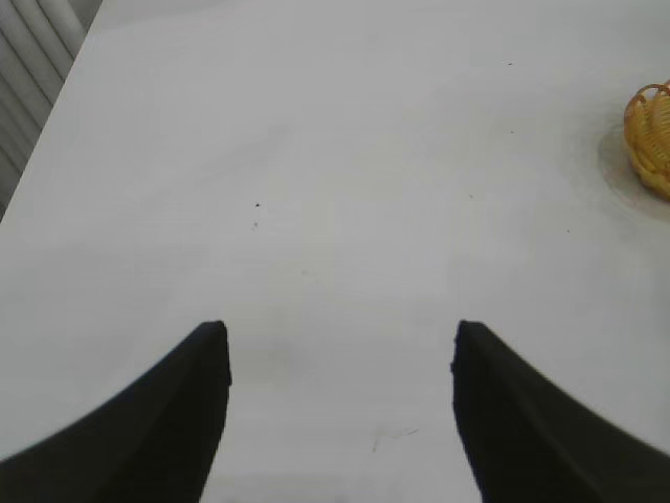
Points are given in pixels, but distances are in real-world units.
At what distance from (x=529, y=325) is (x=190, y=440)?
0.31m

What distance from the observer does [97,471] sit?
65 mm

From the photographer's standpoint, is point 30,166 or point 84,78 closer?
point 30,166

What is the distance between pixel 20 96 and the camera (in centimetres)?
66.1

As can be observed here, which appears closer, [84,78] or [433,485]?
[433,485]

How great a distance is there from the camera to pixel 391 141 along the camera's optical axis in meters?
0.46

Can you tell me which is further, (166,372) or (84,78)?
(84,78)

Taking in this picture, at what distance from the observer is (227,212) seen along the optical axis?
41.6cm

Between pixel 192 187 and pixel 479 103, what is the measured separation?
262 millimetres

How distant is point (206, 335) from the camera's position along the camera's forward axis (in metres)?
0.11

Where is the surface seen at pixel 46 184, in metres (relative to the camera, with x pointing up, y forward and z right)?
(0.042, 0.432, -0.234)

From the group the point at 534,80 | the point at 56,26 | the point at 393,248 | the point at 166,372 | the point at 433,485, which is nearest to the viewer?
the point at 166,372

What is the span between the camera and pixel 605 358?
0.35m

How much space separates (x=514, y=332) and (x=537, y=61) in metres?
0.29

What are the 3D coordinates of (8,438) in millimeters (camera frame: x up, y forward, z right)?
(-118, 321, -196)

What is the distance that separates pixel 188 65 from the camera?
0.52 m

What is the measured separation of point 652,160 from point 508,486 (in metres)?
0.37

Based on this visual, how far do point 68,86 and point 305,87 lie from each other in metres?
0.22

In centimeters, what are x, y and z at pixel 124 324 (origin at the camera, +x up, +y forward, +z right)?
(-5.8, 36.2, -14.5)

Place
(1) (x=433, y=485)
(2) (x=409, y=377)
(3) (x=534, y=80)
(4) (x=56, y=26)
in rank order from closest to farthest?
(1) (x=433, y=485) < (2) (x=409, y=377) < (3) (x=534, y=80) < (4) (x=56, y=26)

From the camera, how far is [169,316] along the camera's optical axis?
1.198 feet

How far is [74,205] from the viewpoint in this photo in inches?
16.53

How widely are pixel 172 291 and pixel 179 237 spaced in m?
0.05
